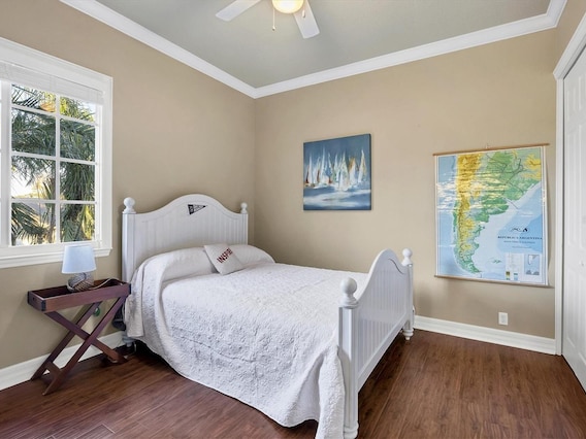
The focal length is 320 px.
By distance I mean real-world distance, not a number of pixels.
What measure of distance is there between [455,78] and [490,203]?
1.26m

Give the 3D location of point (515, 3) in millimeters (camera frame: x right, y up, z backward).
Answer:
(1768, 1720, -2532)

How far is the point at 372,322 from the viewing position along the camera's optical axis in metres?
2.05

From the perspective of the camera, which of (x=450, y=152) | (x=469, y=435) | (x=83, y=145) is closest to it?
(x=469, y=435)

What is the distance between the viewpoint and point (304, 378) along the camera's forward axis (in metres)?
1.69

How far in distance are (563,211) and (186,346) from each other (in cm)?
320

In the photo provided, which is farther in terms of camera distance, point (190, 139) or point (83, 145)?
point (190, 139)

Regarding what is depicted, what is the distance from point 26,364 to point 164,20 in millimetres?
2928

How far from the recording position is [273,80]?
4.00 metres

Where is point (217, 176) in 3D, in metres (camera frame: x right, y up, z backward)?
(-0.91, 0.51, -3.76)

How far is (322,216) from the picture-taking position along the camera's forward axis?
12.6 feet

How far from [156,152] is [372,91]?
7.85 feet

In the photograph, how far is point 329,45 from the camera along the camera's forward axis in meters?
3.15

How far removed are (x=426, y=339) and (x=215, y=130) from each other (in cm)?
319

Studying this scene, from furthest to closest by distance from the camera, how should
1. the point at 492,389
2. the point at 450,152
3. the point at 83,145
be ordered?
the point at 450,152
the point at 83,145
the point at 492,389

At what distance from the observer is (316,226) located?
389 cm

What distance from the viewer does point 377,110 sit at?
3489mm

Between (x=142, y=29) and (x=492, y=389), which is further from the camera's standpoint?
(x=142, y=29)

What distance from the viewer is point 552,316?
108 inches

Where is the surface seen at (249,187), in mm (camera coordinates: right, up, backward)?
(-597, 441, -4270)

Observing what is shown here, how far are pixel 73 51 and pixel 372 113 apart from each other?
9.26ft

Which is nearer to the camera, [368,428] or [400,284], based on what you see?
[368,428]

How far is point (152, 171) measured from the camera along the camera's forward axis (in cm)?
304
